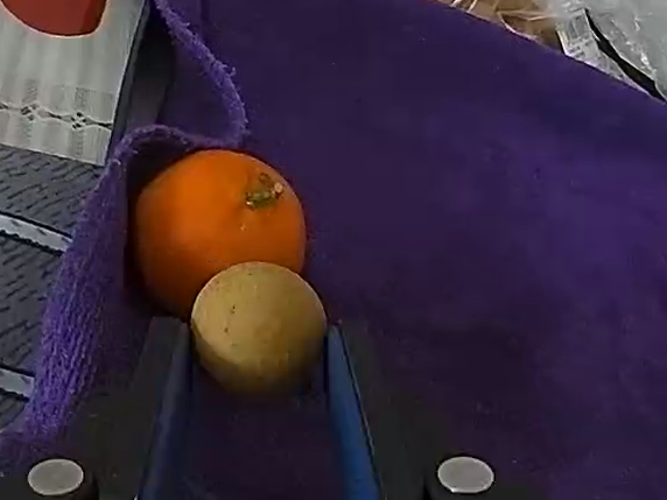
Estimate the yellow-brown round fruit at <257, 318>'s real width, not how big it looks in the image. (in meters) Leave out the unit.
0.022
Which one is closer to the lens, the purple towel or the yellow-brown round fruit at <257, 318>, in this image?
yellow-brown round fruit
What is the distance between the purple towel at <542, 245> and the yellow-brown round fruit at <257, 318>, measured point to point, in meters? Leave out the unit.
0.168
